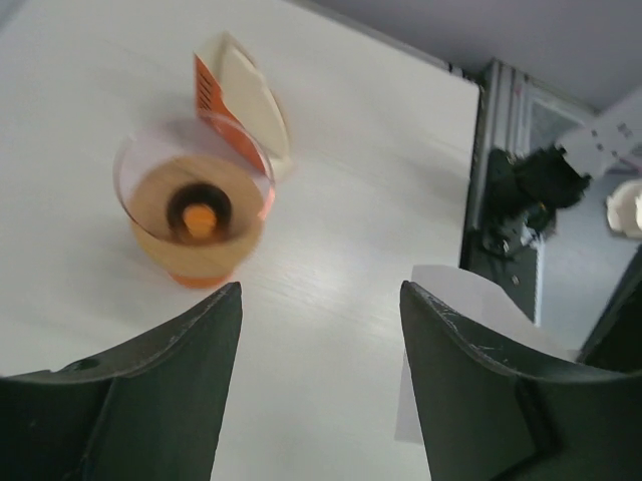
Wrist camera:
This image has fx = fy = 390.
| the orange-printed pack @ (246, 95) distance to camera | 49.7 cm |
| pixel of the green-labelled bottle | can't see any green-labelled bottle |
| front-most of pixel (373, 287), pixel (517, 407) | pixel (517, 407) |
